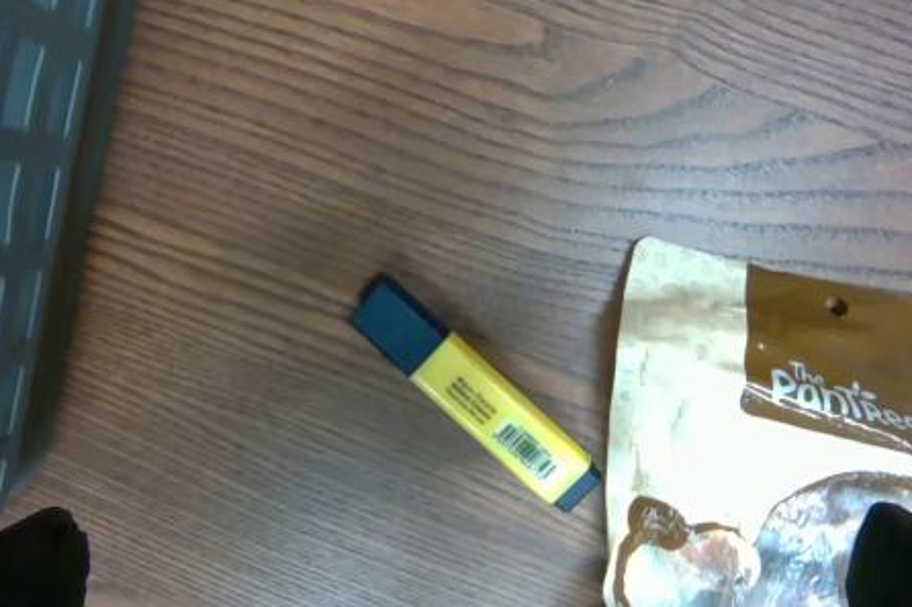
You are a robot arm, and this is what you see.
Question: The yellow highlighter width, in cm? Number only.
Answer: 2.5

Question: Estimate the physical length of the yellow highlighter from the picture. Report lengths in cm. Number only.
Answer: 11.5

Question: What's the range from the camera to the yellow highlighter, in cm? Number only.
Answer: 25.2

